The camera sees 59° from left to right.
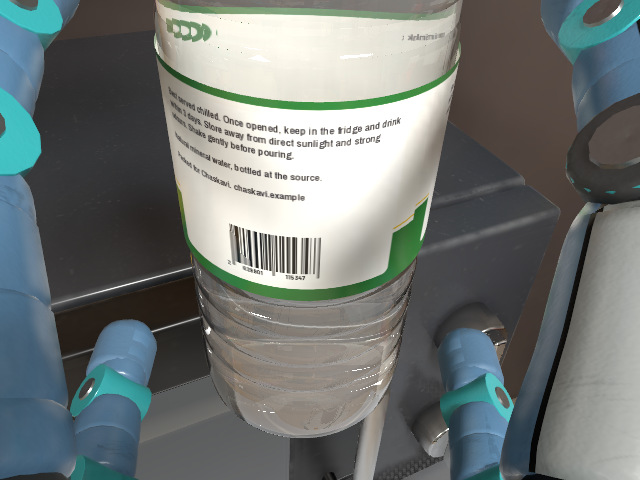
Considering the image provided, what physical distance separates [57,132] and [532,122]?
29.79 inches

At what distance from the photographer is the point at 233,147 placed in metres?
0.11

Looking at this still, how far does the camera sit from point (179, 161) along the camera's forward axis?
0.12m

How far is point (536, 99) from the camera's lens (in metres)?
0.88

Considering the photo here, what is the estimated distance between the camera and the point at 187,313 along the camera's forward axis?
249mm

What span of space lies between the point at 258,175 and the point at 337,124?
0.062ft

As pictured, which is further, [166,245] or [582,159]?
[166,245]

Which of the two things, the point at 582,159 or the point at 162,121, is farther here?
the point at 162,121

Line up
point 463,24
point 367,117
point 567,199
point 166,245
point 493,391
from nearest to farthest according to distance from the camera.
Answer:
1. point 367,117
2. point 493,391
3. point 166,245
4. point 463,24
5. point 567,199

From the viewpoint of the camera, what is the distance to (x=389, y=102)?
102 mm

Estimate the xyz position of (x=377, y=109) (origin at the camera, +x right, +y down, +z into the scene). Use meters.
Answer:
(0.010, -0.023, 0.102)

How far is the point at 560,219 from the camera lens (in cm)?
112.0

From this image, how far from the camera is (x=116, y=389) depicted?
0.440 ft

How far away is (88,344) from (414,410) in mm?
239

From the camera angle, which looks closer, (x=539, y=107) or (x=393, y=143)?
(x=393, y=143)

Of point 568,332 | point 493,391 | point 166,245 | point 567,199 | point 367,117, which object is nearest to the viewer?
point 568,332

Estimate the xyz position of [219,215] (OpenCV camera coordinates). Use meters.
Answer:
(-0.021, -0.005, 0.121)

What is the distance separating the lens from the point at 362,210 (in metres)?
0.12

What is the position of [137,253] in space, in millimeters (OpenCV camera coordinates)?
(-89, 7, 276)

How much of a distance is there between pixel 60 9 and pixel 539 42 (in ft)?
2.77

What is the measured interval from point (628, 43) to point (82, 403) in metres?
0.13

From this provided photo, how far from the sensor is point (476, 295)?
33.8 centimetres
